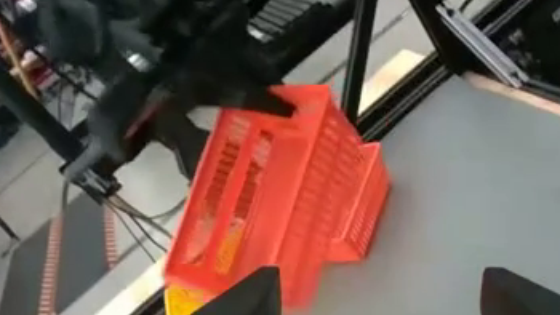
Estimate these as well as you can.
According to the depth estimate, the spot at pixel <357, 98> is 73 cm from the camera.
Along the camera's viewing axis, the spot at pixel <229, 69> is 37 cm out.
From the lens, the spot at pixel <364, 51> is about 71 cm away.
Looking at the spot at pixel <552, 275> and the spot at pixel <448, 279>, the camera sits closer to the spot at pixel <552, 275>.
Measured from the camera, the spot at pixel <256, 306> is 8 cm away.
